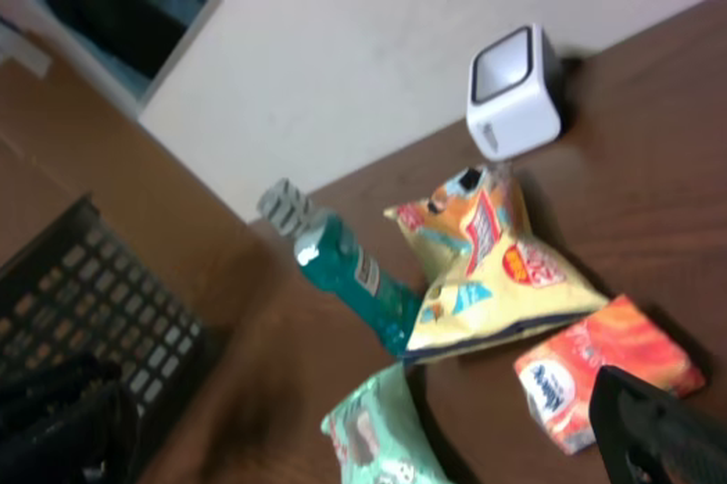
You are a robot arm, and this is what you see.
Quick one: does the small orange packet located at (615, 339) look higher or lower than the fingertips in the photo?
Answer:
higher
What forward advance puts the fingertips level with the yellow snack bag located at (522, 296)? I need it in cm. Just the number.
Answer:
16.9
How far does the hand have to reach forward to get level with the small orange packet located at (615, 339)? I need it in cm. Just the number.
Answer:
11.6
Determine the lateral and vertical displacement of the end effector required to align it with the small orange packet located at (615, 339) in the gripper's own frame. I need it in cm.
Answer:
right 13.2, down 6.5
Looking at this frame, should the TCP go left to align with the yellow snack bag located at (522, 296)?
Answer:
no
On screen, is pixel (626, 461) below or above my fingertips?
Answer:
below
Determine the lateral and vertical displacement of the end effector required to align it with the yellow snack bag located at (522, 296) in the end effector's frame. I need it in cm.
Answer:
right 10.3, down 7.2
